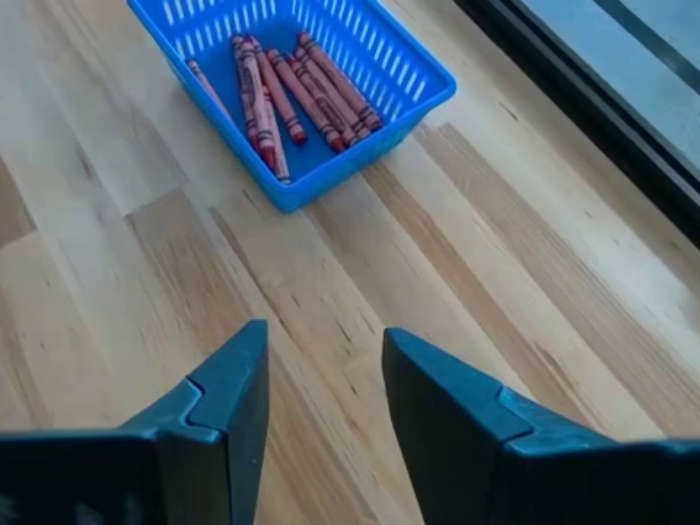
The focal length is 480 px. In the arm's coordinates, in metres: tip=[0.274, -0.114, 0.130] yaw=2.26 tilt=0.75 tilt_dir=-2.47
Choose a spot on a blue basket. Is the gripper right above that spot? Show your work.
Blue basket: at (398, 75)
Spot straight below the gripper: (312, 405)
Error right in the picture ≈ 0.050 m
Error up in the picture ≈ 0.177 m
Picture right, in the arm's axes = (cos(yaw), sin(yaw)) = (cos(2.26), sin(2.26)) = (-0.636, 0.772)
Picture up, in the arm's axes = (-sin(yaw), cos(yaw)) = (-0.772, -0.636)
Move = error right * picture right + error up * picture up = 0.050 * (-0.636, 0.772) + 0.177 * (-0.772, -0.636) = (-0.168, -0.074) m
Goal = tip + move = (0.274, -0.114) + (-0.168, -0.074) = (0.106, -0.188) m
Distance to move = sqrt((-0.168)^2 + (-0.074)^2) = 0.184 m
Lined up (within 0.02 m)? 0.184 >= 0.02, so no
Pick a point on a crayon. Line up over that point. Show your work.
Crayon: at (350, 94)
Spot straight below the gripper: (312, 405)
Error right in the picture ≈ 0.026 m
Error up in the picture ≈ 0.184 m
Picture right, in the arm's axes = (cos(yaw), sin(yaw)) = (cos(2.26), sin(2.26)) = (-0.636, 0.772)
Picture up, in the arm's axes = (-sin(yaw), cos(yaw)) = (-0.772, -0.636)
Move = error right * picture right + error up * picture up = 0.026 * (-0.636, 0.772) + 0.184 * (-0.772, -0.636) = (-0.159, -0.097) m
Goal = tip + move = (0.274, -0.114) + (-0.159, -0.097) = (0.115, -0.211) m
Distance to move = sqrt((-0.159)^2 + (-0.097)^2) = 0.186 m
Lined up before the move (within 0.02 m)? 0.186 >= 0.02, so no
